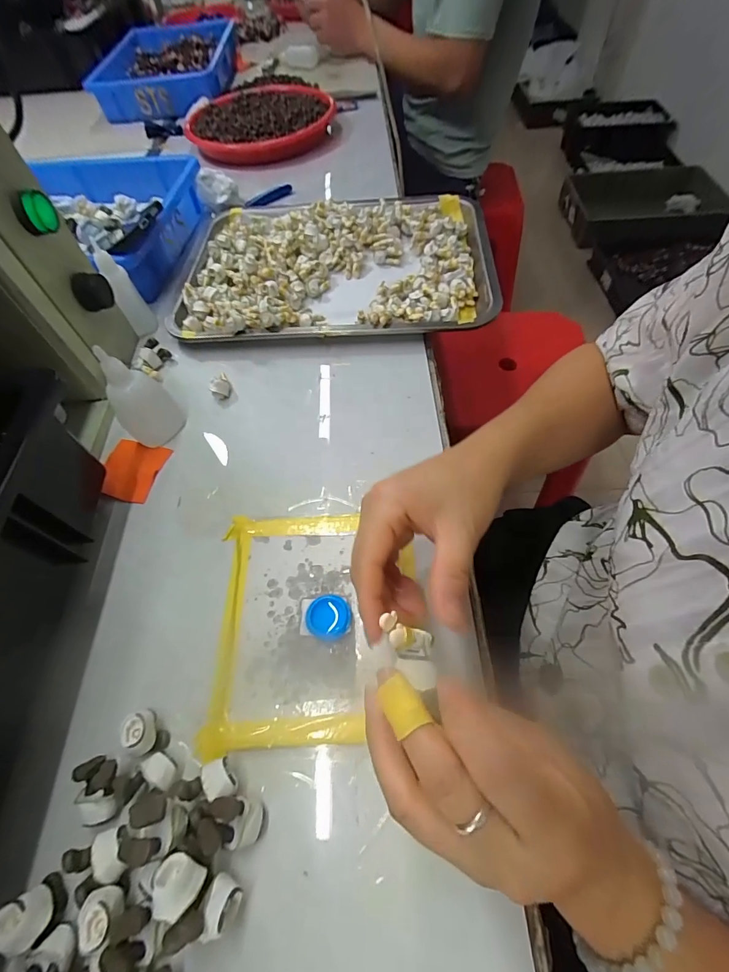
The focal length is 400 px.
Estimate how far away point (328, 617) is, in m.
0.267
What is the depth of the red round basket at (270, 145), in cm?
69.8
